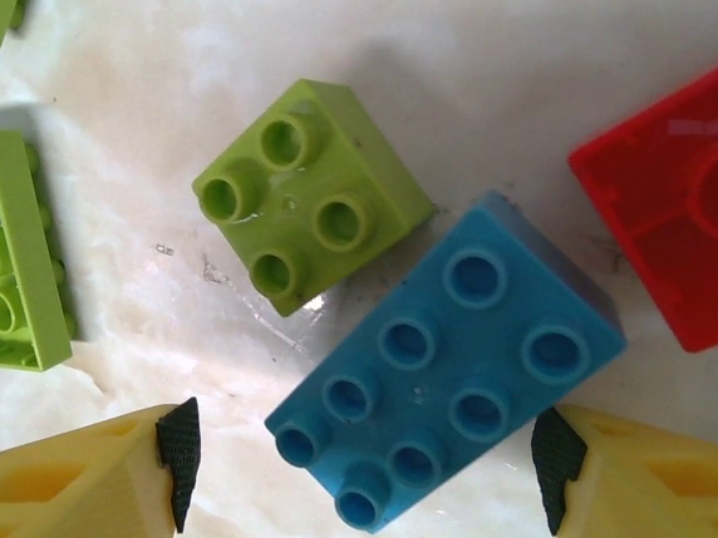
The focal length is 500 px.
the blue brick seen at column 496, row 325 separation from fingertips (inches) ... 1.4
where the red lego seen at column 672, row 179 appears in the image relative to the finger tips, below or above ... above
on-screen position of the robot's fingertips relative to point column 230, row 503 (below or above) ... above
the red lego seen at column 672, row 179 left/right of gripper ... right
